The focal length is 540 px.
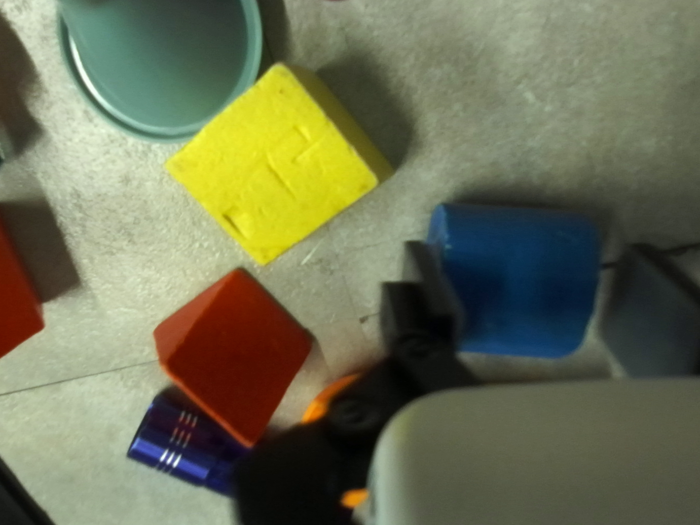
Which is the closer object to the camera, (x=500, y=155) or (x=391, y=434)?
(x=391, y=434)

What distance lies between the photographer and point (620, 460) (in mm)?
73

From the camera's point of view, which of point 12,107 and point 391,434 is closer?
point 391,434

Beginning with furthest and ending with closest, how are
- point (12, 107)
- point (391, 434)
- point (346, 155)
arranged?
point (12, 107), point (346, 155), point (391, 434)

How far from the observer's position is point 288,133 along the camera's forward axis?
12.8cm

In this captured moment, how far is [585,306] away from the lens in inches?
5.81

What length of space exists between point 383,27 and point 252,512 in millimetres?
119

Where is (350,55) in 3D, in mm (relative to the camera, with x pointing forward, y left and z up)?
(147, 0, 56)

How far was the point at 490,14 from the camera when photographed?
142 millimetres

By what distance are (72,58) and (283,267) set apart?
0.284 ft

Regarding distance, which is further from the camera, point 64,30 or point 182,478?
point 182,478

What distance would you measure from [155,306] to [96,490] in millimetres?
109

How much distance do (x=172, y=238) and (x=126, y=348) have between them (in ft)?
0.17

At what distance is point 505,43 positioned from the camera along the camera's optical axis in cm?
14.6

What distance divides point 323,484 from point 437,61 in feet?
0.36

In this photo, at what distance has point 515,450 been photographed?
0.07m

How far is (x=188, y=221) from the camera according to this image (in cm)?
17.0

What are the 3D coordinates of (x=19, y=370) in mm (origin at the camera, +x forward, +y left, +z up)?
(201, 129, -42)

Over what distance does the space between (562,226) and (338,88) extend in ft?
0.23

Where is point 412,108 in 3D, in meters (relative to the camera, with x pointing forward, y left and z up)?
(0.154, -0.017, 0.043)

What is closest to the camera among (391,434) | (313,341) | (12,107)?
(391,434)

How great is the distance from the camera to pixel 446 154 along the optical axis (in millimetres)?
160

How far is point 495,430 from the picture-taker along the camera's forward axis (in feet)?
0.25
